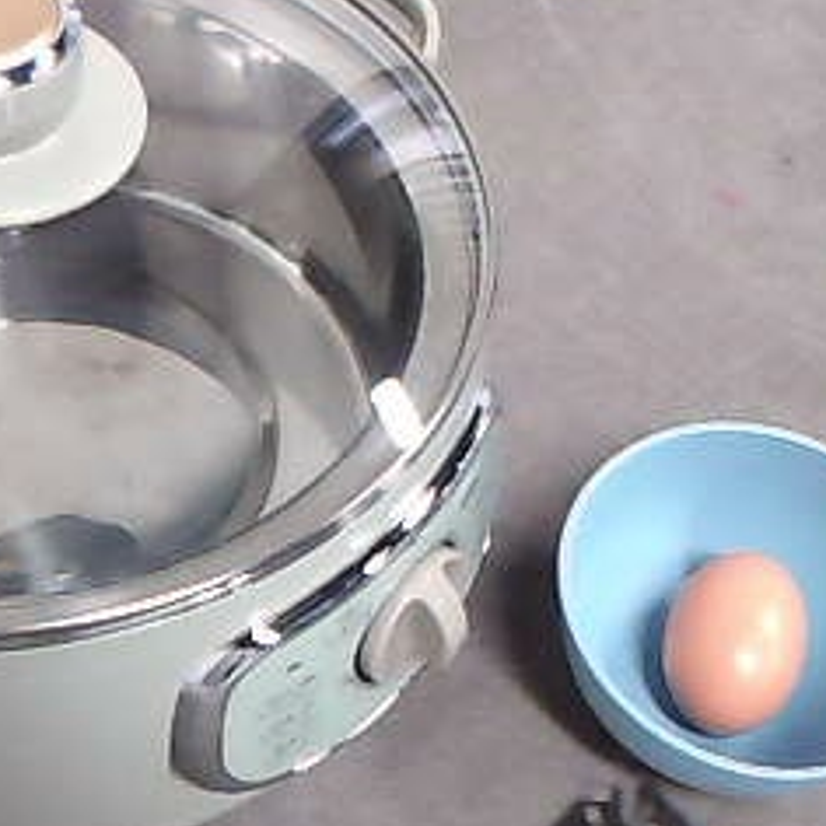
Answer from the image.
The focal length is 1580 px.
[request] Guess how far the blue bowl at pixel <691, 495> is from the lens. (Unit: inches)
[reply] 19.5 in
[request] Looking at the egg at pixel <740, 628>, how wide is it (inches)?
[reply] 1.7 in
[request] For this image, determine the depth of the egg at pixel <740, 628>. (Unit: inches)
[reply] 18.3 in
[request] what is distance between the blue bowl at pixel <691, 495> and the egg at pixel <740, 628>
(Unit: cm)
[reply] 5.2 cm
